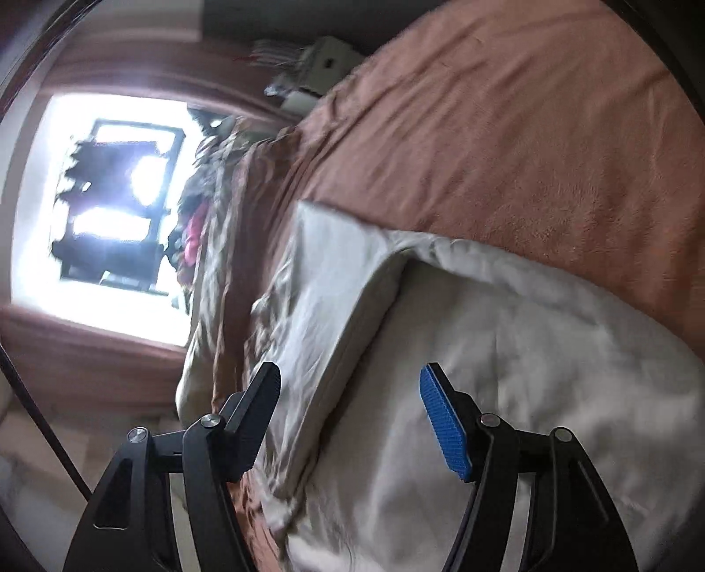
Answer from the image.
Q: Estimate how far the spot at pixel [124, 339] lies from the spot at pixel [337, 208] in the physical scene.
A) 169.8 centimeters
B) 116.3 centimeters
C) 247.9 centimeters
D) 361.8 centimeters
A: A
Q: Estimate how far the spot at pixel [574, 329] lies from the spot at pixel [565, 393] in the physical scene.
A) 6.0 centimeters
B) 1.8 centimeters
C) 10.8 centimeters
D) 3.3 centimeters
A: D
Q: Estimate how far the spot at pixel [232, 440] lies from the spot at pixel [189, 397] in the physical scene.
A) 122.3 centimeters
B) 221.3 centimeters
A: A
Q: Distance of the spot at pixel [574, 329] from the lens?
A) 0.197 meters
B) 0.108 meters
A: B
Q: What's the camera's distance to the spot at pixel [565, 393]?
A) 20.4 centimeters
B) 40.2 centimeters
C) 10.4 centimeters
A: C
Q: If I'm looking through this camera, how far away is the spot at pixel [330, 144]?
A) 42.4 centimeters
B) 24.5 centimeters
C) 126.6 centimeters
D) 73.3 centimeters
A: A
